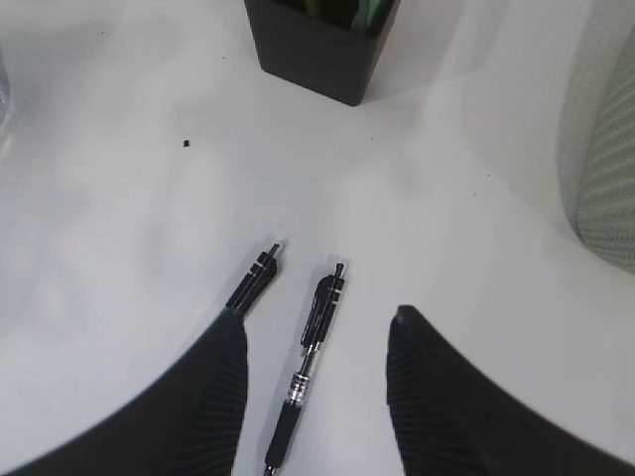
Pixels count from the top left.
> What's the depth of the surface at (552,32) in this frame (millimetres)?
341 mm
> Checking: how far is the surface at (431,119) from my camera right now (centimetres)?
33.4 cm
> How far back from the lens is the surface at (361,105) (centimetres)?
33.6 cm
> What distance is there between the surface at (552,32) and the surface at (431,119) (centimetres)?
10.5 cm
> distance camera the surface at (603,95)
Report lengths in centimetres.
33.4 cm
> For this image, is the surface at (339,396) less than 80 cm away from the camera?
yes
